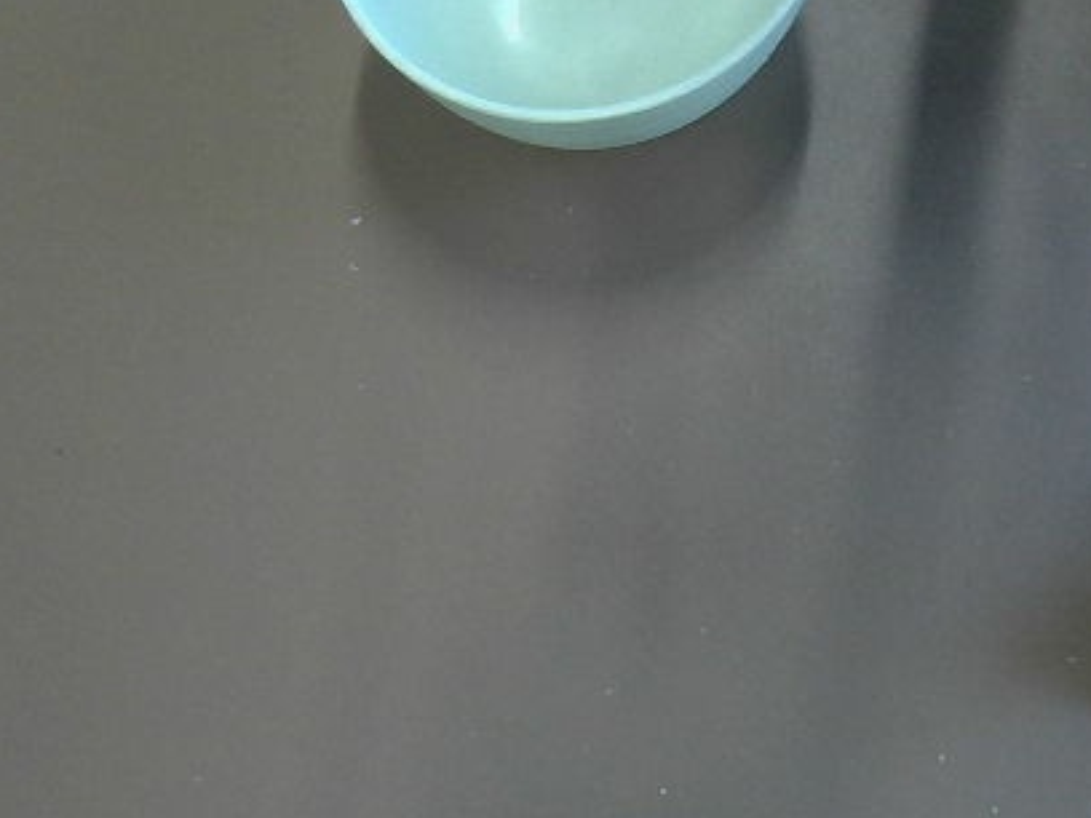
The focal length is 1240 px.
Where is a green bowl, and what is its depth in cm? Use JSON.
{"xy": [573, 25], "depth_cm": 36.3}
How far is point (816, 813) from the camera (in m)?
0.329
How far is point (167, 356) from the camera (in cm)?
36.6
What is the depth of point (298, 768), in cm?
34.3
